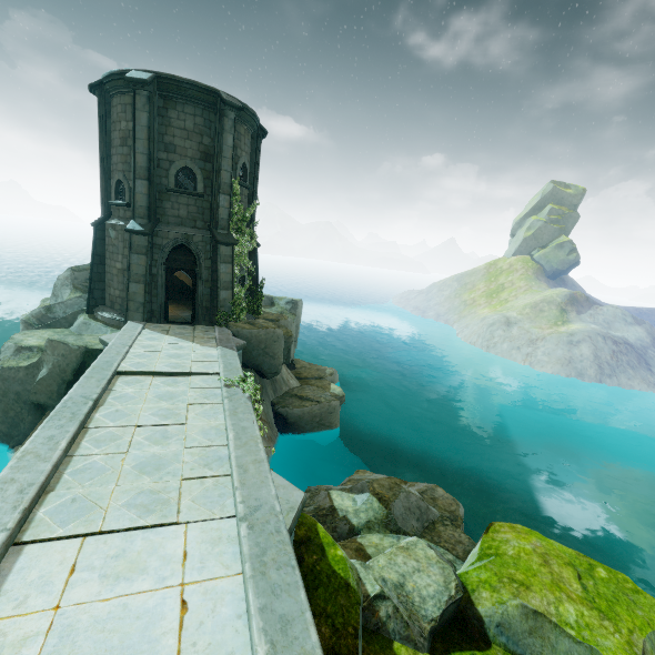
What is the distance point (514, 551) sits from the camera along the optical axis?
8234 millimetres

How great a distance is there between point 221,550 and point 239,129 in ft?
55.5

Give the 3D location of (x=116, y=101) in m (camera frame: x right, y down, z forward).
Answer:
(-8.80, -9.38, 15.16)

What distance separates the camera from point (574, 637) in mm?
6326

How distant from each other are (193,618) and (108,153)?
717 inches

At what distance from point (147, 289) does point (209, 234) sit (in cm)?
358

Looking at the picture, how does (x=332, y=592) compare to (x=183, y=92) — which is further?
(x=183, y=92)

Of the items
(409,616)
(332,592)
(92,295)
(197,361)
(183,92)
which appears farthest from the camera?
(92,295)

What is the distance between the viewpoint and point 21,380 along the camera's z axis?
1377 cm

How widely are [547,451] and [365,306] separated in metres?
49.2

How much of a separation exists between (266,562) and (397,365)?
1724 inches

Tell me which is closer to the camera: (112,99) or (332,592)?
(332,592)

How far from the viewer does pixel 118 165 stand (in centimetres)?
1550

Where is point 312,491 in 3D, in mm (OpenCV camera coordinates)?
(-494, 5484, 11686)

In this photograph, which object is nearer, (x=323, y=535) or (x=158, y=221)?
(x=323, y=535)

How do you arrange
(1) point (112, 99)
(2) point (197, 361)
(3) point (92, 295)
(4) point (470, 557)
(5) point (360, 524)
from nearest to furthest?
(4) point (470, 557) < (5) point (360, 524) < (2) point (197, 361) < (1) point (112, 99) < (3) point (92, 295)

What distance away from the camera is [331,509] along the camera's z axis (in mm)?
10417

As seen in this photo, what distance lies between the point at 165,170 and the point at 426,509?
1629 cm

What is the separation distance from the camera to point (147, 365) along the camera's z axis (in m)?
10.8

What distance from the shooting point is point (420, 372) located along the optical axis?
4430 centimetres

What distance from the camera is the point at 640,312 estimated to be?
196 feet

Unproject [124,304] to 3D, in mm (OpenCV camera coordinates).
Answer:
(-8662, -938, 15298)

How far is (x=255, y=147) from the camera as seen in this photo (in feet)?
59.9
